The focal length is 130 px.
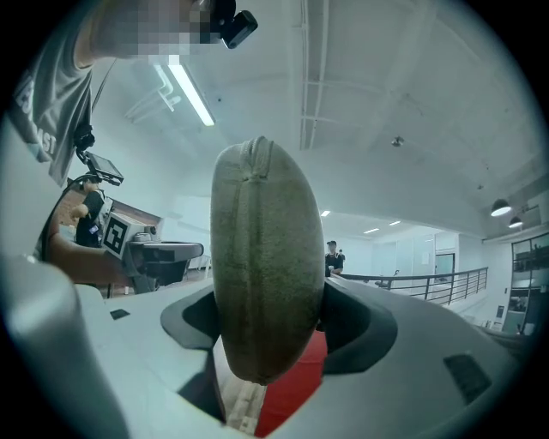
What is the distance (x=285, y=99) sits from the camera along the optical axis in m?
1.694

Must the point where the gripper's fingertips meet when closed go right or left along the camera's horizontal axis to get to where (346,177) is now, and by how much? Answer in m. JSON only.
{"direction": "right", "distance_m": 1.557}

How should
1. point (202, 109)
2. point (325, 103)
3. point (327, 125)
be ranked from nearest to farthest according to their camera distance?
point (202, 109) < point (325, 103) < point (327, 125)

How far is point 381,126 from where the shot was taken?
176.7 cm

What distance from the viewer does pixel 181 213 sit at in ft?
10.152

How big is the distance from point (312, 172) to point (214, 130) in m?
2.343

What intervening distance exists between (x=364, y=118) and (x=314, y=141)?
1131 millimetres

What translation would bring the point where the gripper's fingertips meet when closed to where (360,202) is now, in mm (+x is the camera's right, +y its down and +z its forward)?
(1787, -359, 2263)

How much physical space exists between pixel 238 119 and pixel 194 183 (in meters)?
1.853

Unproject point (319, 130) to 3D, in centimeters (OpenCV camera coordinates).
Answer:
(93.1, -179.2, 229.2)

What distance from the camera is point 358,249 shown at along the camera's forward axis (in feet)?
20.791

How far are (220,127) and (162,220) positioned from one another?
2560 mm

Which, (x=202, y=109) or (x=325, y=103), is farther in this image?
(x=325, y=103)

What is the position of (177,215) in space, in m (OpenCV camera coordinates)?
(-2.568, -0.052, 2.985)

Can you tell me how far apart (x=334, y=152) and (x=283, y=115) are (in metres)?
1.386

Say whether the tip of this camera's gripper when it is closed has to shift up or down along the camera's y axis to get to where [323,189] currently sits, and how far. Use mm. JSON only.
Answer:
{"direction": "up", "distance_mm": 638}

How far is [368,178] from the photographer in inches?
94.62

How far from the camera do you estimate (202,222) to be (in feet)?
12.840

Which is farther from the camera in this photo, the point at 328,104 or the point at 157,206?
the point at 157,206

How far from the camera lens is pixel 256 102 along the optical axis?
179.3cm

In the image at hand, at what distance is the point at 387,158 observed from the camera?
2.374m

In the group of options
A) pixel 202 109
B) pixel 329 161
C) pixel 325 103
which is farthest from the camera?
pixel 329 161

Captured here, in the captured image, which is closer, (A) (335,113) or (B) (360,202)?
(A) (335,113)

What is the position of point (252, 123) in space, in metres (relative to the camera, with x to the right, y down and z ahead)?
(-0.433, -1.891, 2.227)

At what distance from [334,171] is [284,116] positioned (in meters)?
1.502

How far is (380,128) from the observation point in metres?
1.811

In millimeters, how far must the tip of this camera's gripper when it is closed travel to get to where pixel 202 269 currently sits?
5469
